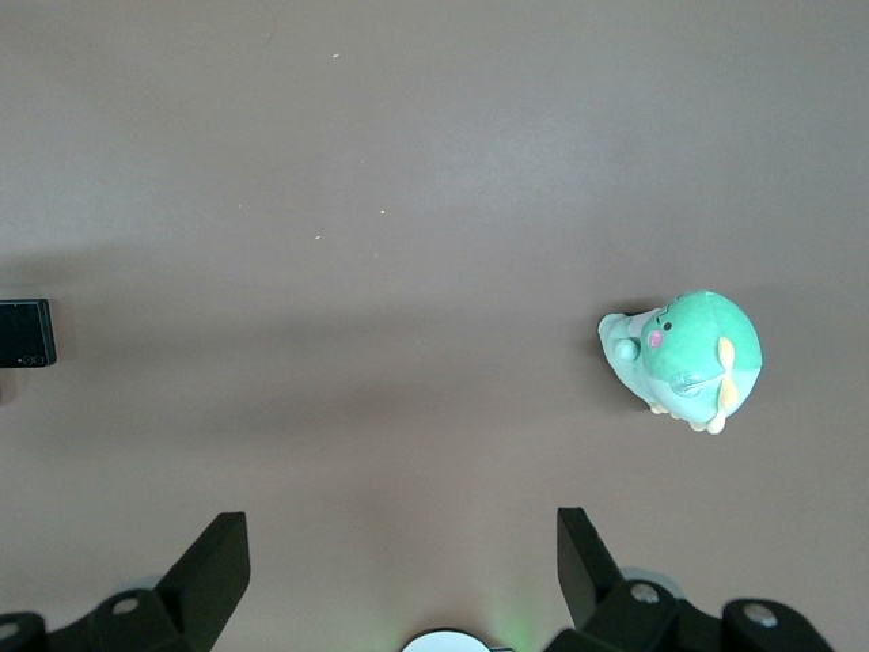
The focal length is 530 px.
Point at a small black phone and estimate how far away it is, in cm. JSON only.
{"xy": [25, 318], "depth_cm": 62.7}
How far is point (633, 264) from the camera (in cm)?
61.8
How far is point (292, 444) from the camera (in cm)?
66.8
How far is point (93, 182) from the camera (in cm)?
61.1
